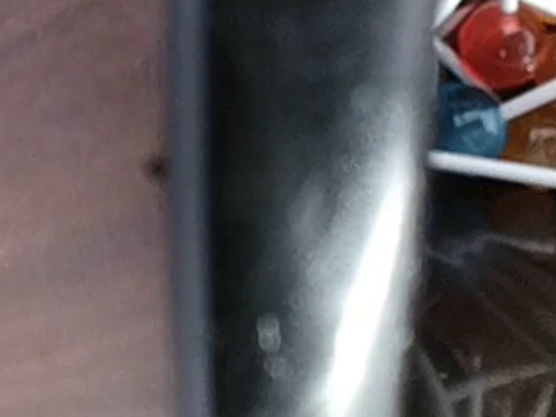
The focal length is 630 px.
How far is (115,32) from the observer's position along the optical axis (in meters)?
0.17

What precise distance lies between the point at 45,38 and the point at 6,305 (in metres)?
0.09

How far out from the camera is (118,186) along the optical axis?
0.599 ft

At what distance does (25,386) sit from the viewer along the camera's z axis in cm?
20.0

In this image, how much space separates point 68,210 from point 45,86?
0.04 m

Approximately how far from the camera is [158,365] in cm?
19.6

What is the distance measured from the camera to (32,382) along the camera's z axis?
0.655 feet

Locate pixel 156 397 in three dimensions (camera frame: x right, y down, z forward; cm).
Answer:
(-4.0, 6.2, 19.8)

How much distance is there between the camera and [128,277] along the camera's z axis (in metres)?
0.19

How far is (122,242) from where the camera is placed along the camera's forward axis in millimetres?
187

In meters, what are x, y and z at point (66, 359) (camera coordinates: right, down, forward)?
(-0.070, 0.051, 0.197)

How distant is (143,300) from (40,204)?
4.3 cm

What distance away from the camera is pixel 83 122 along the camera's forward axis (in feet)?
0.59

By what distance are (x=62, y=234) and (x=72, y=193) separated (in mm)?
14

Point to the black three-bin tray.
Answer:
[292, 169]
